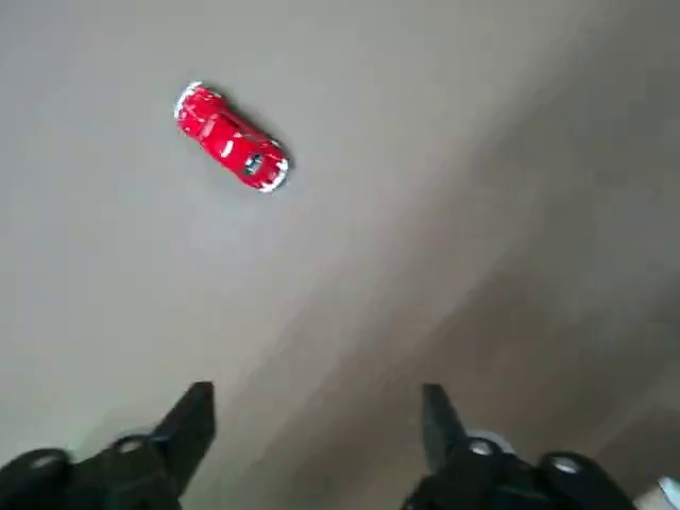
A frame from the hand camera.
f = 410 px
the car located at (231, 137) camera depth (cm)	36.6
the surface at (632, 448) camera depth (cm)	43.1
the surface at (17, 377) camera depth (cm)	50.4
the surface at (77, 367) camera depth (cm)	48.8
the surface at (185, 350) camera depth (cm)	46.2
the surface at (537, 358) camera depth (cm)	41.4
